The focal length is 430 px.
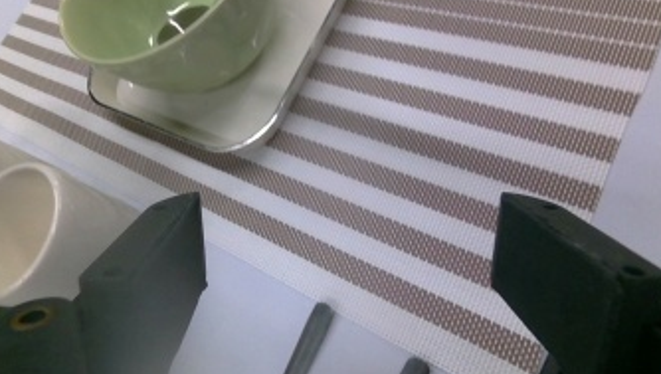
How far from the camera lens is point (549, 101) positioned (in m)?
0.197

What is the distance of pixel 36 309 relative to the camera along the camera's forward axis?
6.1cm

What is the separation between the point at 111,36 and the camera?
0.795 ft

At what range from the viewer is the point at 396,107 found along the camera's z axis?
21.9cm

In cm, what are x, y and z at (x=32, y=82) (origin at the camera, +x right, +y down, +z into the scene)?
(-23.1, -8.2, 32.1)

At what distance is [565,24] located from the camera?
8.20 inches

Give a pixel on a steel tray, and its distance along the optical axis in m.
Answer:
(287,64), 0.246 m

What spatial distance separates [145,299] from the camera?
0.227 feet

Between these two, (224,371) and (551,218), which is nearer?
(551,218)

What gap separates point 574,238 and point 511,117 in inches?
5.30

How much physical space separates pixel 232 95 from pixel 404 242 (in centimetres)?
13.2

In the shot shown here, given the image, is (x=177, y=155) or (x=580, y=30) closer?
(x=580, y=30)

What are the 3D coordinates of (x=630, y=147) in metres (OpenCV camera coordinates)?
(0.122, -0.016, 0.181)

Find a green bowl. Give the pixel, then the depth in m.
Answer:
(159, 14), 0.267 m

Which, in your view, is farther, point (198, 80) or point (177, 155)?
point (177, 155)

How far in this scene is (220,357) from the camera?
0.658 feet

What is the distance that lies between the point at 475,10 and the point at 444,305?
0.150m

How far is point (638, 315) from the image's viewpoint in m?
0.068

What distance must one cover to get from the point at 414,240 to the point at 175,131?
0.155 metres
